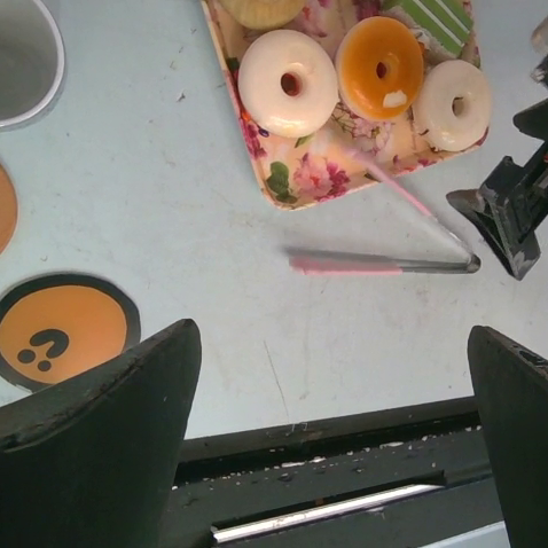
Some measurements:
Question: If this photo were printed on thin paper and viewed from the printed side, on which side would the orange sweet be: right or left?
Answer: Right

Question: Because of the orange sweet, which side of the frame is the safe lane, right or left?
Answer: Left

